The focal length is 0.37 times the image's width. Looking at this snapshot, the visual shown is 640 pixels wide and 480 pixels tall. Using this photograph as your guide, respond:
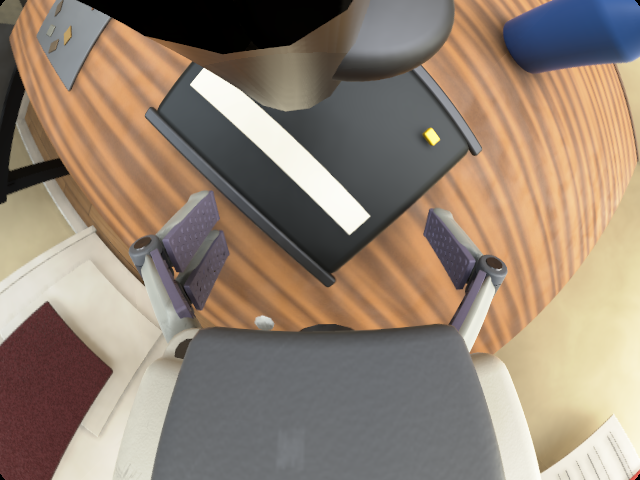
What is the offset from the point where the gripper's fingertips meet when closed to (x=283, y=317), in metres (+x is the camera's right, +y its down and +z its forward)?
(-0.036, 0.082, 0.080)

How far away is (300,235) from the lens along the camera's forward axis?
0.128 metres

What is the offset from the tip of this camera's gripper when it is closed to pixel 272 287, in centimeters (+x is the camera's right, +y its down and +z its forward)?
(-4.3, 5.1, 6.7)

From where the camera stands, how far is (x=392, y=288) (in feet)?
0.656

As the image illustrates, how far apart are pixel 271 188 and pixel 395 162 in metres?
0.065

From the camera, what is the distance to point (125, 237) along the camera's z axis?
183 millimetres

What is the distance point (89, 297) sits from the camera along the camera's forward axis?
770 mm

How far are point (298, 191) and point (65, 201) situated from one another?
188.3 cm

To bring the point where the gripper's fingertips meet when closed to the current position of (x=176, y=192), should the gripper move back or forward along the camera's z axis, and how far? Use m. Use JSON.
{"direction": "forward", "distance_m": 0.036}

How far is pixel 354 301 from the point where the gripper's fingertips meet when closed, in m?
0.101

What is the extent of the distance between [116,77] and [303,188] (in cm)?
21.6

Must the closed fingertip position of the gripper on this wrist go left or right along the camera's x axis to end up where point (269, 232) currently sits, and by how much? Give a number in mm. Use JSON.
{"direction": "left", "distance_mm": 30}

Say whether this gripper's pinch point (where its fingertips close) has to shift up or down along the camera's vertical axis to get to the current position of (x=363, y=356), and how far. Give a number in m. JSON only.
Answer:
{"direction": "down", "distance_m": 0.021}

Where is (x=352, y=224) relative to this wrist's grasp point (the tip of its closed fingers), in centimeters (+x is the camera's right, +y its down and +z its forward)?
(1.5, 0.2, -0.9)

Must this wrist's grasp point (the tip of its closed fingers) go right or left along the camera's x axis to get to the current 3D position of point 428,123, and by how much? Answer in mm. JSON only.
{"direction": "right", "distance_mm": 54}

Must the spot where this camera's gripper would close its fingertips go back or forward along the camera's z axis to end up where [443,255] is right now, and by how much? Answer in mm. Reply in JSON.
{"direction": "back", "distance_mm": 23}

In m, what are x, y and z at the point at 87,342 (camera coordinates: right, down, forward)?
(-1.043, 0.460, 0.633)

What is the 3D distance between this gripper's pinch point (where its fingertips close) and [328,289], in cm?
8.6

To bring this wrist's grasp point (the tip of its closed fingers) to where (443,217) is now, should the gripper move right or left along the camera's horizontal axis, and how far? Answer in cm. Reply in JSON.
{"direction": "right", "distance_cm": 6.4}

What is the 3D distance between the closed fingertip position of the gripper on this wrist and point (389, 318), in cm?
13.4
